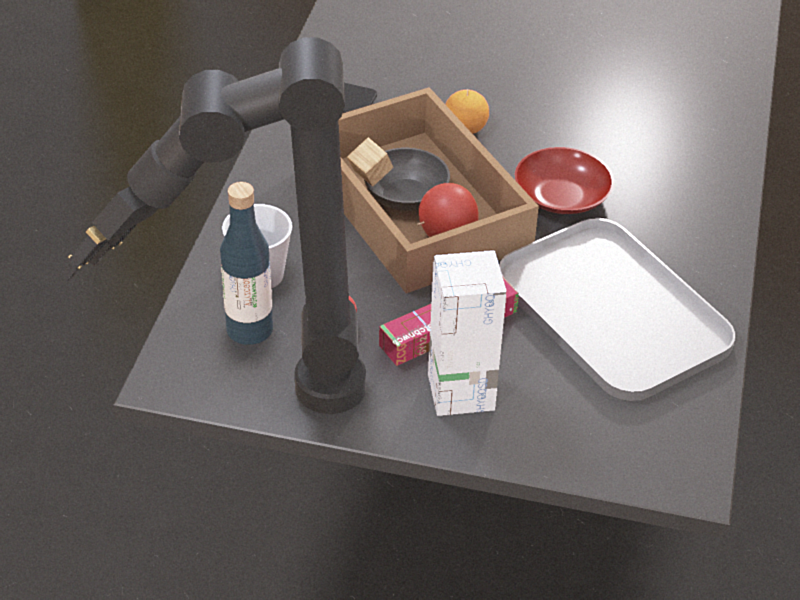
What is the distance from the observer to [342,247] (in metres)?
1.716

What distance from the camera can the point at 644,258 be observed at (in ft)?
6.827

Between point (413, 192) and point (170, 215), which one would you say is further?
point (170, 215)

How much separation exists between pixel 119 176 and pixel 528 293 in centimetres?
159.8

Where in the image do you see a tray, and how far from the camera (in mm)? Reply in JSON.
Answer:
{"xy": [617, 309], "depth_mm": 2007}

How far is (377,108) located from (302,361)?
477 millimetres

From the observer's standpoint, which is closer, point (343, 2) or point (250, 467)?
point (343, 2)

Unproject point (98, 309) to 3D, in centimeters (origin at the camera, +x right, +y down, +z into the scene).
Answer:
(-60.8, 1.9, 308.3)

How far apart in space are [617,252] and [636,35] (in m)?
0.537

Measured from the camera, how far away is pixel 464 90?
2258 mm

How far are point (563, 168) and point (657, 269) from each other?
0.234 meters

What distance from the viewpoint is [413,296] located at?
202.1 cm

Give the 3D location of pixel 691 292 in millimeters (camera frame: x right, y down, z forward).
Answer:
(385, -10, 2019)

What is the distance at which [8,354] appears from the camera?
2.987 m

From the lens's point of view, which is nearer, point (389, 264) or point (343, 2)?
point (389, 264)

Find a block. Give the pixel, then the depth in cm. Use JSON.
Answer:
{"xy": [370, 162], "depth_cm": 209.2}

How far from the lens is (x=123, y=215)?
162.9cm

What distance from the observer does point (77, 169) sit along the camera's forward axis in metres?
3.402

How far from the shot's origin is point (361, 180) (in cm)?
218.8
